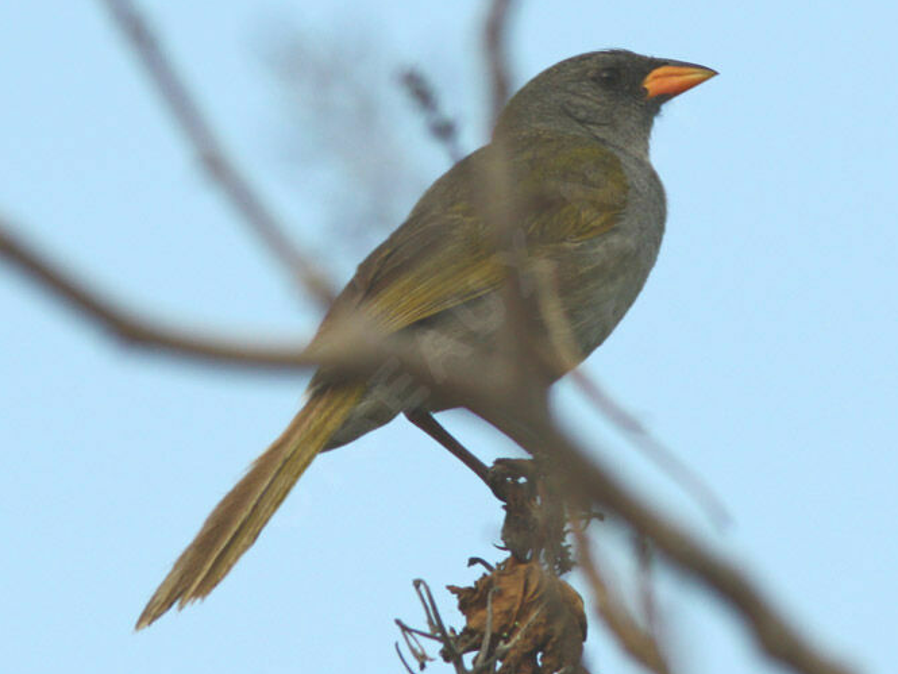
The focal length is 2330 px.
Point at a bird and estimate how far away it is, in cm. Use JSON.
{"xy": [469, 273], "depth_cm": 52.2}
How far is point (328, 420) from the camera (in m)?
0.473
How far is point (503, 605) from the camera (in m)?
0.395
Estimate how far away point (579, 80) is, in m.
0.657
